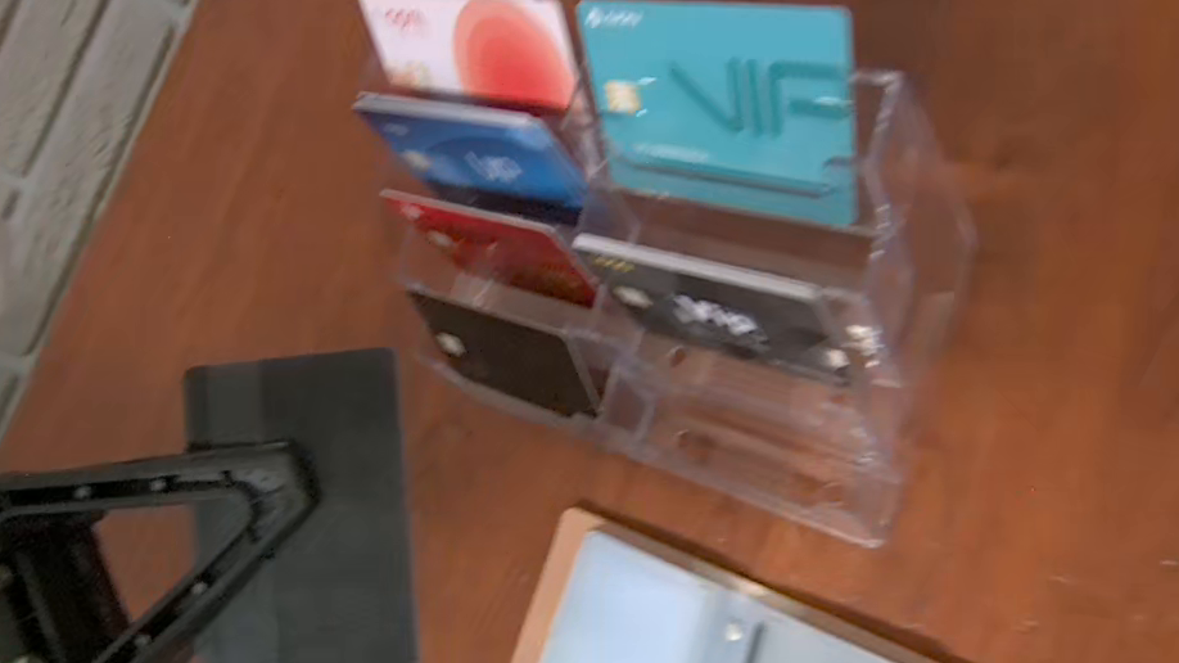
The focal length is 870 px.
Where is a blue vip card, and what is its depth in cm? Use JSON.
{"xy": [718, 80], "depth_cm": 23.8}
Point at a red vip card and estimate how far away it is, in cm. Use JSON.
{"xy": [513, 252], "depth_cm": 31.7}
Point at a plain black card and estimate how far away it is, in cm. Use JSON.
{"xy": [307, 653], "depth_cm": 21.6}
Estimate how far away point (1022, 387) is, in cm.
27.5
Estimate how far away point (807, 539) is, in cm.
29.5
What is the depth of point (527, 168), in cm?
29.2
